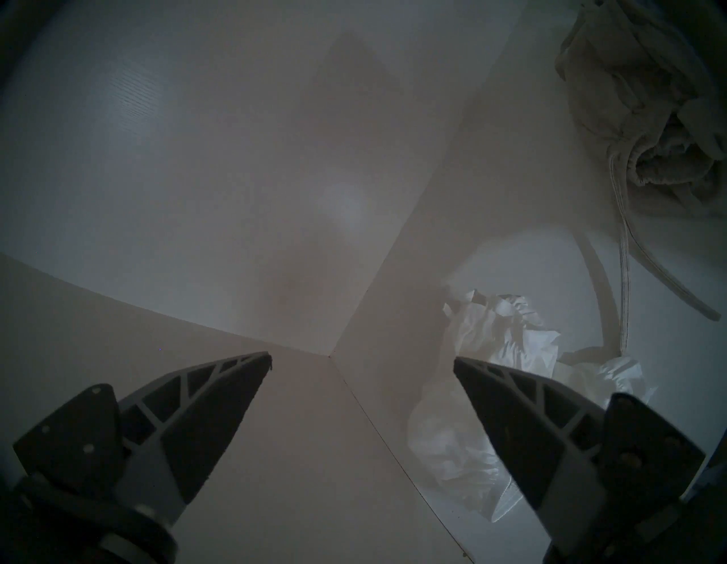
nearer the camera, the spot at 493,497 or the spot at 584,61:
The spot at 493,497
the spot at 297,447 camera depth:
292mm
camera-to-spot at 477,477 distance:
263mm
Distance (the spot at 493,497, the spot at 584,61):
563mm
